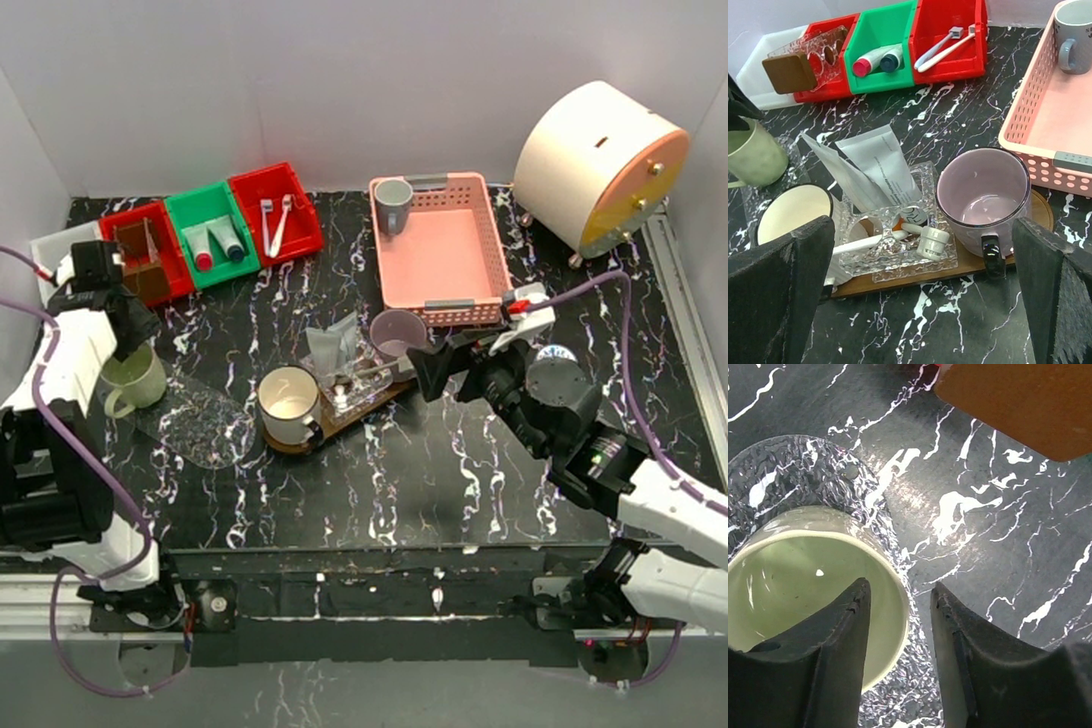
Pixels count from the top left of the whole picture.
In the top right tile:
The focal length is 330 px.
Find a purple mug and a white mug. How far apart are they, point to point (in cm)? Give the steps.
Purple mug: at (984, 190), depth ≈ 36.9 cm
White mug: at (795, 211), depth ≈ 34.9 cm
Offset in the image plane ≈ 20.5 cm
Depth offset = 36.9 − 34.9 = 2.0 cm
Total distance = √(offset in the image plane² + depth offset²) = √(20.5² + 2.0²) = 20.6 cm
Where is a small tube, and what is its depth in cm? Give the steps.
Pixel: (931, 243)
Opposite edges: (920, 240), (944, 247)
Size in pixels = √((944 − 920)² + (247 − 240)²) = 25 px
True size ≈ 2.3 cm
Distance = focal length × true size / size in pixels = 330 × 2.3 / 25 = 30.4 cm
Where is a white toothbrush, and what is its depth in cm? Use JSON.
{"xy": [860, 245], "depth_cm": 30.5}
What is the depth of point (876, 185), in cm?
31.1
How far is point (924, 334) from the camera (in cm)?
35.5
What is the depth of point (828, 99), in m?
0.648
